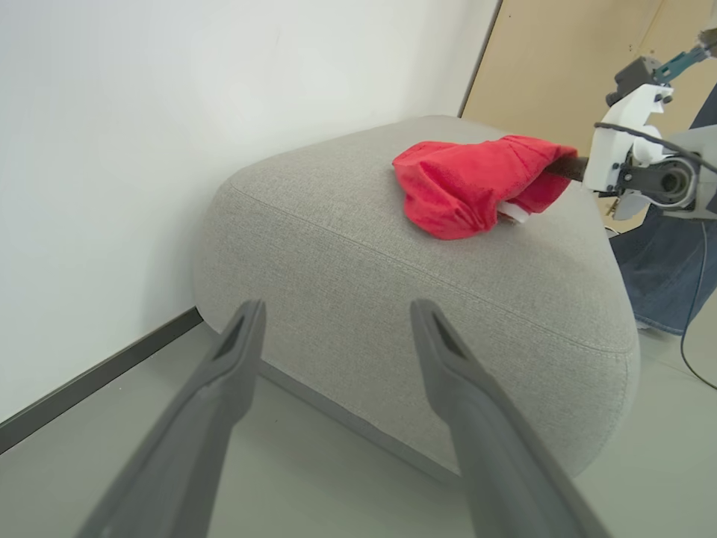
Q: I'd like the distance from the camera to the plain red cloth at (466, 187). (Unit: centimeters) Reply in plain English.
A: Along the camera's viewing axis, the plain red cloth at (466, 187) is 37.6cm out.
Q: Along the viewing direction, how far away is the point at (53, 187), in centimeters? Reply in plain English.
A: Seen from the camera, the point at (53, 187) lies at a depth of 36.6cm.
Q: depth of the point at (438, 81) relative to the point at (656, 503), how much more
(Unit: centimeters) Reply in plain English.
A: From the camera, the point at (438, 81) is more distant than the point at (656, 503) by 59.2cm.
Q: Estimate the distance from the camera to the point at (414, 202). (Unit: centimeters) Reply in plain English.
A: From the viewpoint of this photo, the point at (414, 202) is 40.8cm away.
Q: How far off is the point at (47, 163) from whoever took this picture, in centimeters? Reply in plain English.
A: The camera sees the point at (47, 163) at a depth of 35.1cm.
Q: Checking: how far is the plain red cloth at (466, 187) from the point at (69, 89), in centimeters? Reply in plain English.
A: Taking depth into account, the plain red cloth at (466, 187) and the point at (69, 89) are 40.5cm apart.
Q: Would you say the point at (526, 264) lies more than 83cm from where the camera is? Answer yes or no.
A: no
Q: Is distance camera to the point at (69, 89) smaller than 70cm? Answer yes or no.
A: yes
